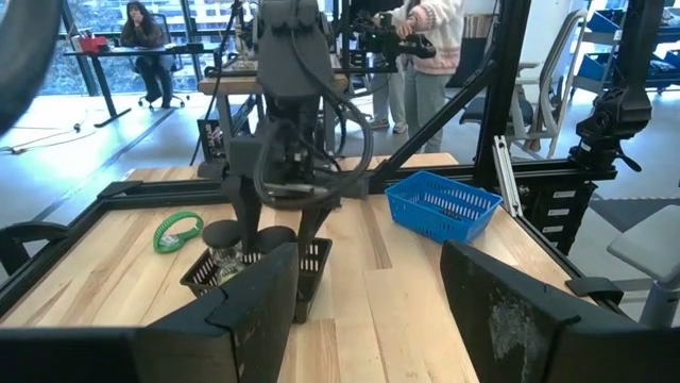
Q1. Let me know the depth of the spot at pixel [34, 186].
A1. Approximately 266.3 centimetres.

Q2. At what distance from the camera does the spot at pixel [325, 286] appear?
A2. I'd say 45.2 centimetres.

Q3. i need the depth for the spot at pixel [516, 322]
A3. Around 6.9 centimetres.

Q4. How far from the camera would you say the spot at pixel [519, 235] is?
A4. Around 54.1 centimetres.

